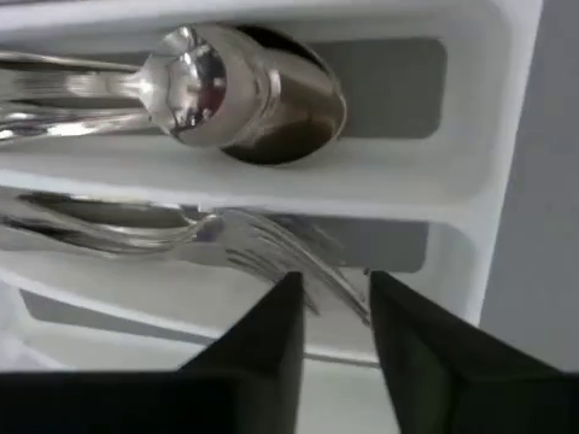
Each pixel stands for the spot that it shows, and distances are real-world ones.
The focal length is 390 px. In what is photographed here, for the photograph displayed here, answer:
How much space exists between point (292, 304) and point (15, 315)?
0.233 meters

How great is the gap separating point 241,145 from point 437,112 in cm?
6.9

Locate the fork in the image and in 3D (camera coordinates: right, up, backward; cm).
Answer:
[270, 246], at (-0.7, -1.2, -15.4)

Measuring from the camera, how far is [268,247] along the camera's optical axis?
15.5 cm

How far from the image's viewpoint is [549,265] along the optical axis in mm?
153

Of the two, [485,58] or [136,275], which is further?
[136,275]

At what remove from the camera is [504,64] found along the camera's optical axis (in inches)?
3.68

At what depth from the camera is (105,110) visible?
0.502 feet

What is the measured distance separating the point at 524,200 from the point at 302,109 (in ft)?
0.305

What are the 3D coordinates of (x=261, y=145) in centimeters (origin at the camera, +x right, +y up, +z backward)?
(-0.9, 2.2, -12.1)

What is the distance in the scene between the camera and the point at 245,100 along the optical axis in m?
0.111

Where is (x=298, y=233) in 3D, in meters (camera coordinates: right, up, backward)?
(0.003, -0.006, -0.150)

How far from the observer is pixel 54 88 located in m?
0.152

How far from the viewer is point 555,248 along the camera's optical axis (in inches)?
5.87

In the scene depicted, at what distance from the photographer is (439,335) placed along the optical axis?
0.069 metres

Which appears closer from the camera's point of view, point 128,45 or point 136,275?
point 128,45

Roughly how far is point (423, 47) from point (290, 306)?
0.097 meters

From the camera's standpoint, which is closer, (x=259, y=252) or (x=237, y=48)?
(x=237, y=48)
